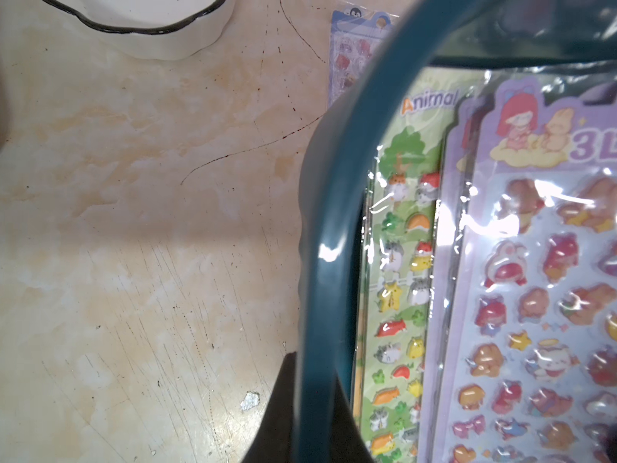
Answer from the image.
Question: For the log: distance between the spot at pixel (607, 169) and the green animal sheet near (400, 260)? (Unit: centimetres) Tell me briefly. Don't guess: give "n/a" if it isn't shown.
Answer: Close to 7.7 centimetres.

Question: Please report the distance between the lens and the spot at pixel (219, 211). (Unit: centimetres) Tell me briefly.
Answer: Roughly 19.2 centimetres from the viewpoint.

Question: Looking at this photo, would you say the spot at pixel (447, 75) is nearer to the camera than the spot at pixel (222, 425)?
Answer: yep

